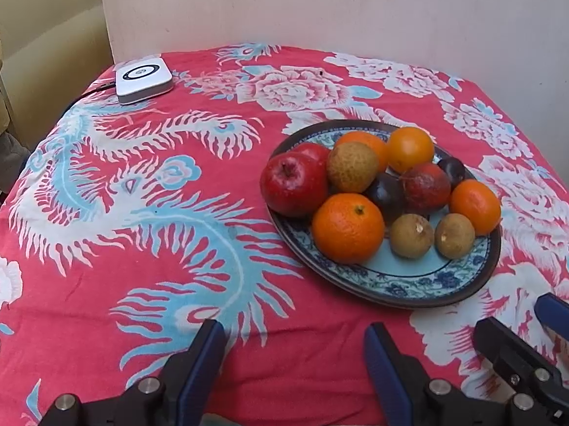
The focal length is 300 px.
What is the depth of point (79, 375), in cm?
10.4
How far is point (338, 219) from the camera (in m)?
0.130
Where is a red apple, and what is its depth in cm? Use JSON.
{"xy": [294, 182], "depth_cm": 12.9}
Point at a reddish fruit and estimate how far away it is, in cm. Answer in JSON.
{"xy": [426, 186], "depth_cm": 15.2}
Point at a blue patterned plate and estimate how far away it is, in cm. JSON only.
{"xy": [403, 288], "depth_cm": 13.8}
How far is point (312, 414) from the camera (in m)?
0.108
